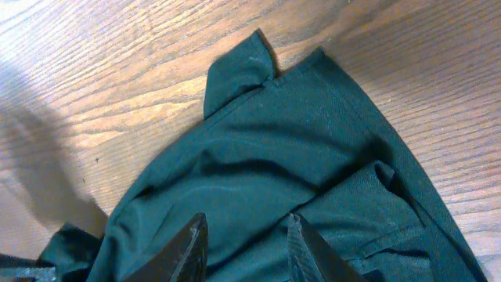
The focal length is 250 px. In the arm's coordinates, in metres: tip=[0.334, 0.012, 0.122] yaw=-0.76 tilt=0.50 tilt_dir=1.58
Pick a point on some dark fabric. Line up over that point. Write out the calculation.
Dark fabric: at (294, 149)
Going straight down, the gripper lands at: (303, 170)
Gap right in the image ≈ -0.008 m
Gap up in the image ≈ 0.019 m
Image right, in the arm's axes = (cos(yaw), sin(yaw)) = (cos(-0.76), sin(-0.76)) = (0.725, -0.689)
Image up, in the arm's axes = (-sin(yaw), cos(yaw)) = (0.689, 0.725)
Move = gap right · image right + gap up · image up = -0.008 · (0.725, -0.689) + 0.019 · (0.689, 0.725) = (0.007, 0.019) m
Goal = tip + move = (0.334, 0.012) + (0.007, 0.019) = (0.341, 0.031) m
Distance to move = √(0.007² + 0.019²) = 0.02025 m
Already lined up (within 0.02 m)? 0.02025 ≥ 0.02, so no
